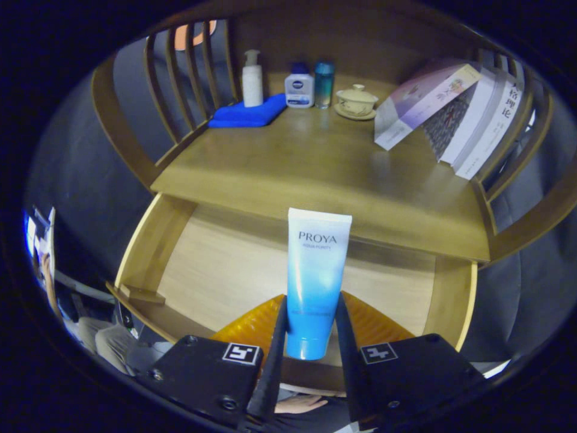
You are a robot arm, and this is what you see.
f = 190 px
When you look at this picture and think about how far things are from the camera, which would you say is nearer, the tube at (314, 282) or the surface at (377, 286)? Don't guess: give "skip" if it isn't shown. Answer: the tube at (314, 282)
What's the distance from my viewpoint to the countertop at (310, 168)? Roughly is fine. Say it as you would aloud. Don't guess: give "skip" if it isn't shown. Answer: twenty-four centimetres
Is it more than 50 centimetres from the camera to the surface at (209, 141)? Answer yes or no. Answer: no
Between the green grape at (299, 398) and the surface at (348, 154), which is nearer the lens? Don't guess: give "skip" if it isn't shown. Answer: skip
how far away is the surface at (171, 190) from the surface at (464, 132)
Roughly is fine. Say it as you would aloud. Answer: forty-six centimetres
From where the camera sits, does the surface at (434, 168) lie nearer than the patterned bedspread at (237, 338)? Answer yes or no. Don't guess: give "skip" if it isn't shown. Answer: skip
